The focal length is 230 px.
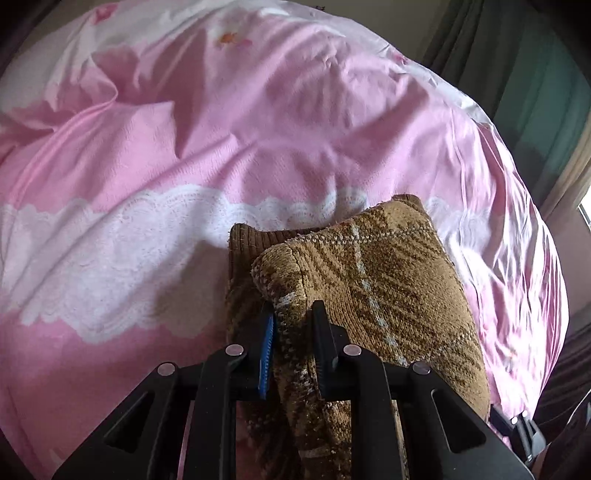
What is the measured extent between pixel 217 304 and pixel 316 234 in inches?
3.43

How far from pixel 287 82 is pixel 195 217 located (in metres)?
0.18

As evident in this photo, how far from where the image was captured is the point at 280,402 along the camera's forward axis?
96 mm

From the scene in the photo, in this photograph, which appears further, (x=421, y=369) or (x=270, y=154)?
(x=270, y=154)

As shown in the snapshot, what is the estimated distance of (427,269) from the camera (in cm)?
14.1

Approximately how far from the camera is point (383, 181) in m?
0.23

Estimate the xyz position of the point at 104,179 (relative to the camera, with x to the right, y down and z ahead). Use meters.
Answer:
(-0.179, -0.066, 0.153)

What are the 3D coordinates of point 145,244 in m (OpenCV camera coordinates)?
(-0.115, -0.004, 0.151)

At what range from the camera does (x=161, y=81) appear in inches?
7.32

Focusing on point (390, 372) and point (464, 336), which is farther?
point (464, 336)

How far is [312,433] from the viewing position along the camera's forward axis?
0.271 feet

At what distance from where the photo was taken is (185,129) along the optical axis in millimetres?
204

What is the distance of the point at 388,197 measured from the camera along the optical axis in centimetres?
23.8

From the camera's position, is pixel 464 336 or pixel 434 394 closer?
pixel 434 394

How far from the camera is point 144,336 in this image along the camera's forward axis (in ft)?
0.40

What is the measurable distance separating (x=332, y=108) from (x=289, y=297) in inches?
8.78

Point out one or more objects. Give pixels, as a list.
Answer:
- white lace band (110, 236)

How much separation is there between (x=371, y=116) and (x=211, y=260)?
24.1 cm
